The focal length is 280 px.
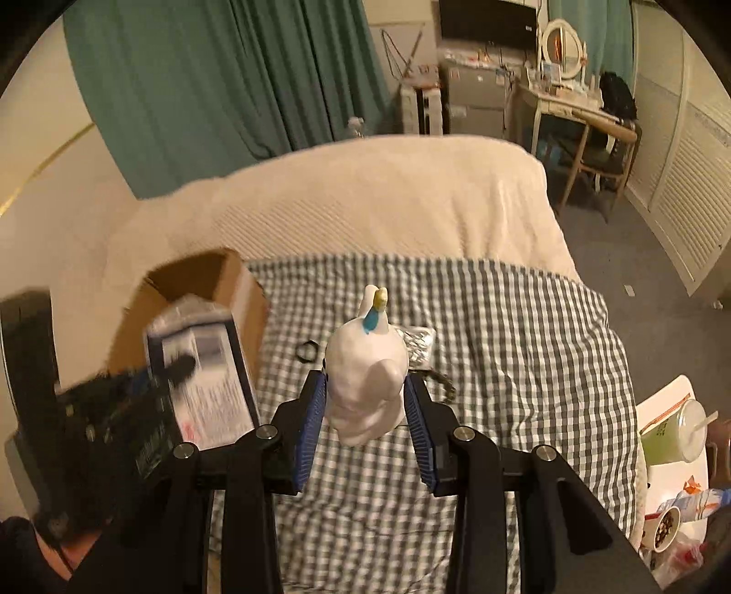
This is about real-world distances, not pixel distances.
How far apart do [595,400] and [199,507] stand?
438 millimetres

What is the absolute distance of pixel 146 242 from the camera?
1.938 ft

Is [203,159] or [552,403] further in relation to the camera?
[203,159]

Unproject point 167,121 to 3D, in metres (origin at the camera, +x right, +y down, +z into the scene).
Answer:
(-0.905, -0.837, 0.836)

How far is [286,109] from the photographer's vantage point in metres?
1.514

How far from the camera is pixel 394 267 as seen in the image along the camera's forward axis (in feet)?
1.538

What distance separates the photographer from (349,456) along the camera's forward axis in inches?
12.91

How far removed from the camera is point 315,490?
1.011ft

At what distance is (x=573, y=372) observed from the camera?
1.024 feet

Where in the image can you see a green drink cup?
(676,434)

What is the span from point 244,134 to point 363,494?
176.3 centimetres

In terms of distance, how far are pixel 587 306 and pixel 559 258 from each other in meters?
0.107

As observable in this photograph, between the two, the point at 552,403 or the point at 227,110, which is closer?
the point at 552,403

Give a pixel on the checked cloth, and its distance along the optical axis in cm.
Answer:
(503, 343), 37.0 cm

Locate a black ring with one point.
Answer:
(306, 351)

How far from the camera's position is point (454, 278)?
0.437 meters

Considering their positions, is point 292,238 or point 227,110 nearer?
point 292,238

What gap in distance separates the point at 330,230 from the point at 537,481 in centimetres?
52.3

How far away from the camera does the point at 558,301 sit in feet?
1.193

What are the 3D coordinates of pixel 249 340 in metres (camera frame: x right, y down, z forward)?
(-0.173, 0.053, 0.391)
